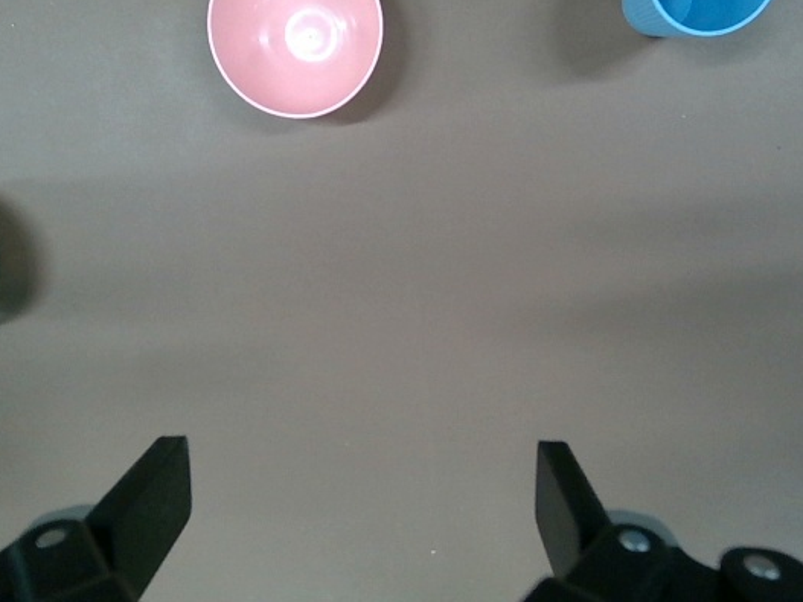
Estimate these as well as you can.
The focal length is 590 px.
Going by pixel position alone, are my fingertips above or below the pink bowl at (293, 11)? In the photo, the fingertips are below the pink bowl at (293, 11).
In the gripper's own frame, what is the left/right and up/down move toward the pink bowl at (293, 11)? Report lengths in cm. It's 8 cm left and 21 cm up.
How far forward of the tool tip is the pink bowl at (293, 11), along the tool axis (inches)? Still 14 in.
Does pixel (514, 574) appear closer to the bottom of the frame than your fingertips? Yes.
